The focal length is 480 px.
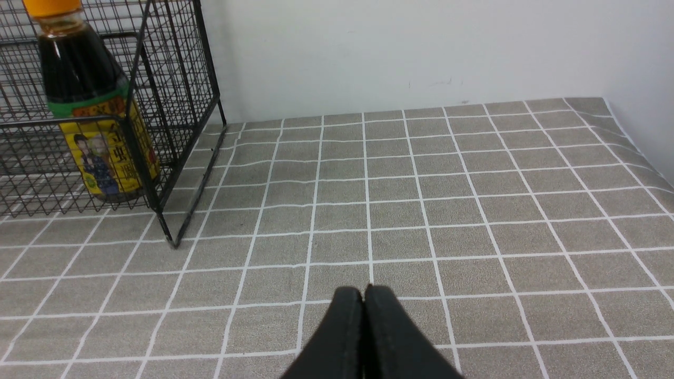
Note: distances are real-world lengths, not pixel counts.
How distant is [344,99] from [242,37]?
0.136 meters

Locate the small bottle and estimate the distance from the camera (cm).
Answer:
(89, 105), 32.5 cm

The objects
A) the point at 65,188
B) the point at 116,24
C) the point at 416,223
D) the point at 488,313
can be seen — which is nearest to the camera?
the point at 488,313

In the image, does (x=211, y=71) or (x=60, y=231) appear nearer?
(x=60, y=231)

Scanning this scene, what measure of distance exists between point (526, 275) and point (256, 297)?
0.195 m

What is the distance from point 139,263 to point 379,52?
34.1 cm

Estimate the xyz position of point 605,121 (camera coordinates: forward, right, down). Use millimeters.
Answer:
(528, 284, -84)

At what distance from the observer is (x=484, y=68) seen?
55.8cm

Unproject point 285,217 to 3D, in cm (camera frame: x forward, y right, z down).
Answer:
(42.0, -5.4, 1.7)

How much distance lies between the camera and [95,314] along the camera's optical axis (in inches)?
13.36

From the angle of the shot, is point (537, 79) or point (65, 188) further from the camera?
point (537, 79)

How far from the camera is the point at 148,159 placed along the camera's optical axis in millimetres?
375

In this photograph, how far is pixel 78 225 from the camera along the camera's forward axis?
0.429 meters

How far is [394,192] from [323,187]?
0.068 metres

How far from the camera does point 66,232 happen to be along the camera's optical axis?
422 mm

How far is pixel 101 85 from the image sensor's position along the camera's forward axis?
32.8 cm

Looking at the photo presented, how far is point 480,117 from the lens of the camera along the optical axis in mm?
556

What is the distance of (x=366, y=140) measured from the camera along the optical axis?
0.527 metres
